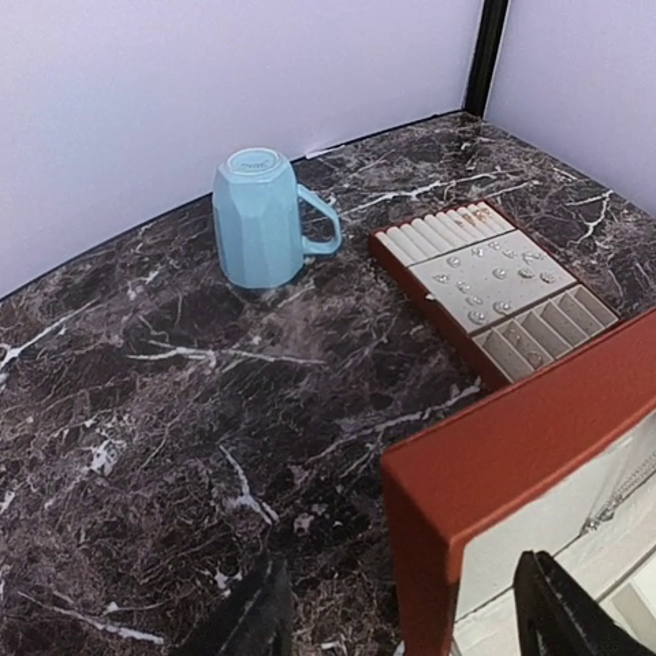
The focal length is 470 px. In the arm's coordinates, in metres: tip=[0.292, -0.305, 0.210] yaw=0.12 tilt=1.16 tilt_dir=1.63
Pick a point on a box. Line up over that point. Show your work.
Box: at (507, 479)
Going straight down, the gripper lands at: (360, 642)
Offset right in the image ≈ 0.019 m
Offset up in the image ≈ 0.017 m
Image right, in the arm's axes = (cos(yaw), sin(yaw)) = (cos(0.12), sin(0.12)) = (0.993, 0.120)
Image up, in the arm's axes = (-sin(yaw), cos(yaw)) = (-0.120, 0.993)
Move = offset right × image right + offset up × image up = 0.019 × (0.993, 0.120) + 0.017 × (-0.120, 0.993) = (0.017, 0.019) m
Target = tip + move = (0.292, -0.305) + (0.017, 0.019) = (0.309, -0.286) m
Distance to move = √(0.017² + 0.019²) = 0.025 m
Already lined up (within 0.02 m)? 0.025 ≥ 0.02, so no
